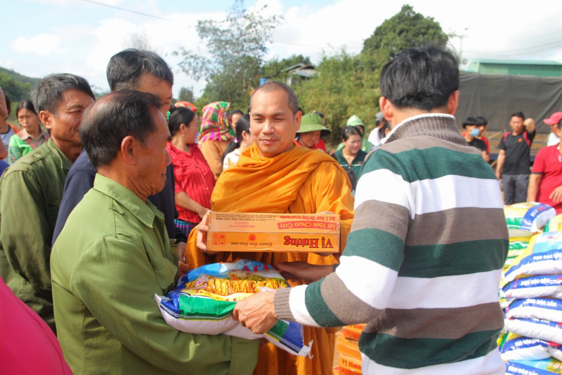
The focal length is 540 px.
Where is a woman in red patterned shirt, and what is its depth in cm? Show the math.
Position in the image: (188, 170)
Edges: (181, 106), (188, 234)
Span in pixels = √((188 − 181)² + (234 − 106)²) = 128 px
True span ≈ 72.3 cm
Distance = focal length × true span ÷ span in pixels = 540 × 72.3 ÷ 128 = 305.0 cm
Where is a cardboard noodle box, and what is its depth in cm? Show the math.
Position in the image: (274, 232)
Edges: (207, 231), (339, 233)
Span in pixels = √((339 − 207)² + (233 − 231)²) = 132 px
True span ≈ 38.7 cm
Distance = focal length × true span ÷ span in pixels = 540 × 38.7 ÷ 132 = 158.3 cm
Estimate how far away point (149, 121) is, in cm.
145.7
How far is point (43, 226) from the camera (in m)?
1.756
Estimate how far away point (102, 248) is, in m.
1.308
